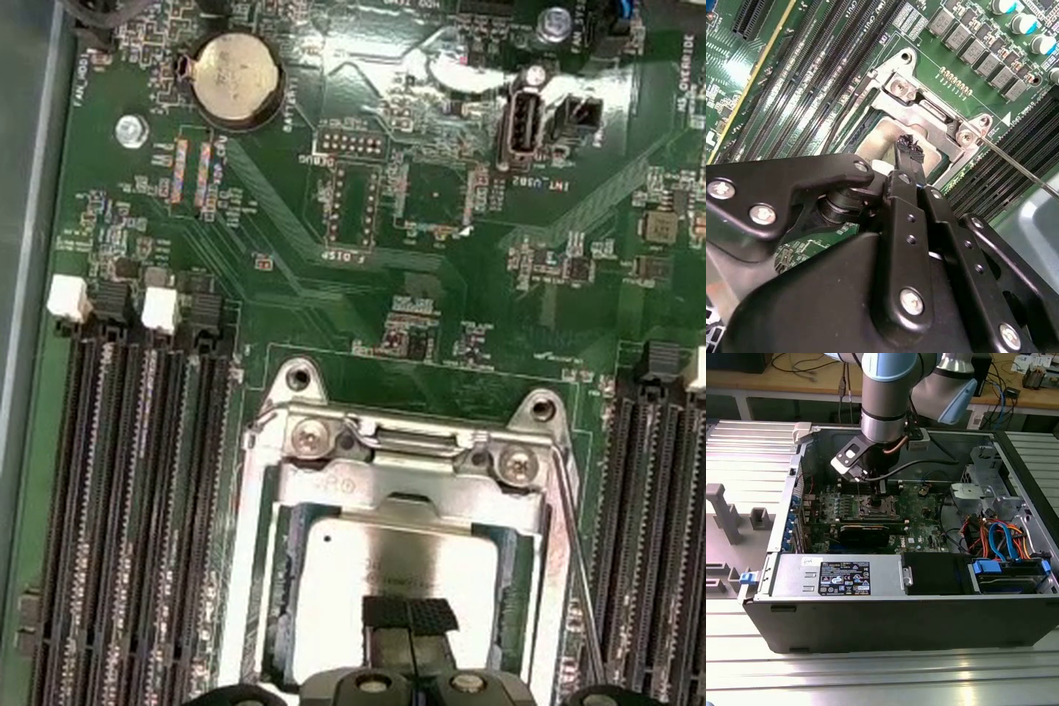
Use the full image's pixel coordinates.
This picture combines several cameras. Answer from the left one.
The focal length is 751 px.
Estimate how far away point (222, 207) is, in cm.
17.5
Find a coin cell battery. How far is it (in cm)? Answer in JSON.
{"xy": [235, 80], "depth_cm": 16.9}
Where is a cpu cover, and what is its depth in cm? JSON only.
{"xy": [398, 487], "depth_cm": 16.5}
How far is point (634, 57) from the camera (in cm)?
17.1
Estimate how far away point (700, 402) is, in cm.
15.9
